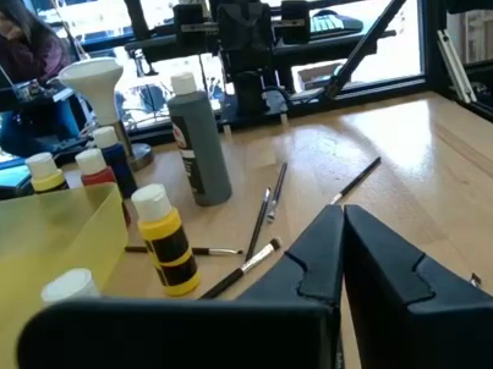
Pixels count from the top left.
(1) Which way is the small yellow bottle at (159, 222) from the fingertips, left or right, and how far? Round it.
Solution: Something like 5 inches left.
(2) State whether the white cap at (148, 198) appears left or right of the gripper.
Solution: Left.
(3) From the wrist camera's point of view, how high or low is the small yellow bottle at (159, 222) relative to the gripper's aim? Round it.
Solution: Shift 4 inches down to line up.
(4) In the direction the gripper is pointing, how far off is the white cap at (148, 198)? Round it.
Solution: I'd say 7 inches.
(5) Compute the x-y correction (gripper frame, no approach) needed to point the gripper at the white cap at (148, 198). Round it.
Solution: Shift 5 inches left and 3 inches down.
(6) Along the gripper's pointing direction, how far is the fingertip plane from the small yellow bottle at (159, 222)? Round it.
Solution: 7 inches or so.
